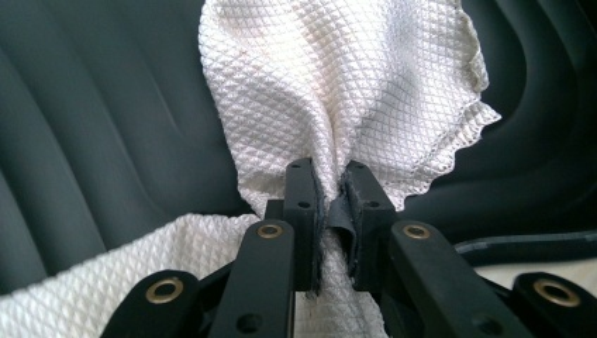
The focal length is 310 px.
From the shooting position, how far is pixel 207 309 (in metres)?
0.062

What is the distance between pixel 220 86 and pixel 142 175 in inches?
3.04

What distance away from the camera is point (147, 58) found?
0.158 meters

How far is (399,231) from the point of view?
0.069 m

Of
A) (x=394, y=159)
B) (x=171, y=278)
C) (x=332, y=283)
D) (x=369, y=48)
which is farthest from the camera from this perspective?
(x=394, y=159)

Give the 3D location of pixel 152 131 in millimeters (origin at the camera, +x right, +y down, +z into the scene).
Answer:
(-74, -19, 155)

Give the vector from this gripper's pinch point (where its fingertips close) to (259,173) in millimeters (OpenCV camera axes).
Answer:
(-25, -5, 3)

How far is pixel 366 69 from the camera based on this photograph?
101 millimetres

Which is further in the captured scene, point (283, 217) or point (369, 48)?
point (369, 48)

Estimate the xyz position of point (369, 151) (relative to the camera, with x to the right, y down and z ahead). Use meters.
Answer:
(0.028, -0.007, 0.117)

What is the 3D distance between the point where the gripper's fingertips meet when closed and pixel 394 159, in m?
0.036

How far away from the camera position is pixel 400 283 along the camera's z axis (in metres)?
0.067

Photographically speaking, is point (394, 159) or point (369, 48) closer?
point (369, 48)

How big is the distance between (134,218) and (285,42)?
112 millimetres

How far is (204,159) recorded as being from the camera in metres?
0.158

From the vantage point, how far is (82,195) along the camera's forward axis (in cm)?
14.9

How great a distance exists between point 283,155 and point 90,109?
0.361ft

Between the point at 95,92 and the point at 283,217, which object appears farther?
the point at 95,92

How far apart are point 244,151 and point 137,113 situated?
0.078 m

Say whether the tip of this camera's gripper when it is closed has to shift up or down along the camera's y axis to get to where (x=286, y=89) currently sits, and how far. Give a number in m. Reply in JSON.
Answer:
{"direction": "up", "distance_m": 0.032}

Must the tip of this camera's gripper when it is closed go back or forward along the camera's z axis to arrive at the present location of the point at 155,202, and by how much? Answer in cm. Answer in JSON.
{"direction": "forward", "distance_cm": 4.1}

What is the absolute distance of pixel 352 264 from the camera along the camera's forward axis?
0.081m

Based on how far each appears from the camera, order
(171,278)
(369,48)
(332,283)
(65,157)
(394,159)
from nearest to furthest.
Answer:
(171,278)
(332,283)
(369,48)
(394,159)
(65,157)

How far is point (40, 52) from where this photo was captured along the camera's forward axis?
0.152 metres

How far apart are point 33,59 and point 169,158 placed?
8.3 cm

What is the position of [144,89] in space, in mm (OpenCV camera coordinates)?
(-79, -41, 157)

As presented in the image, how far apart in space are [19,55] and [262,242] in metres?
0.173
